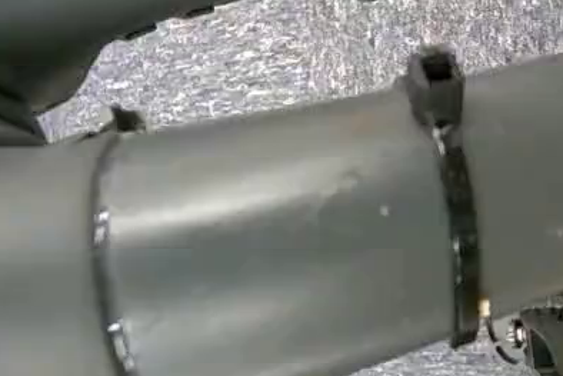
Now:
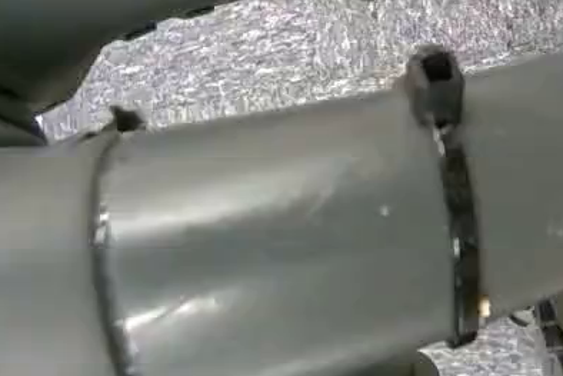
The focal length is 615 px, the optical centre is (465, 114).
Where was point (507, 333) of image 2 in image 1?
[496, 370]
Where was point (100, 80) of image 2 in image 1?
[86, 95]
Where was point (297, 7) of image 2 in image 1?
[293, 30]
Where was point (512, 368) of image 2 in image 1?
out of view
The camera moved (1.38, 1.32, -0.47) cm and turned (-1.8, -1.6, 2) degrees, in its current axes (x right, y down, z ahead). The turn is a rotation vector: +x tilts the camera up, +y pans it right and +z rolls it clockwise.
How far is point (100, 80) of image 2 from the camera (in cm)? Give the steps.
Match in image 1: (86, 95)
Lens distortion: small
Corrected for the turn = (86, 95) rotated by (1.8, 1.6, -2) degrees = (108, 89)
Shift in y = 89 - 80 = 9 px, too small to triangulate
Estimated depth ≈ 93.2 cm
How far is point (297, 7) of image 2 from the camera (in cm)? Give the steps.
Match in image 1: (293, 30)
Lens distortion: small
Corrected for the turn = (293, 30) rotated by (1.8, 1.6, -2) degrees = (307, 17)
Shift in x = 307 - 297 = 10 px
Pixels from centre = 307 - 465 = -158 px
Depth = (focal length * move right - pixels from centre * move ahead) / shift = (615 * 1.38 - (-158) * (-0.47)) / 10 = (848.7 - 74.26) / 10 = 774.44 / 10 = 77.4 cm
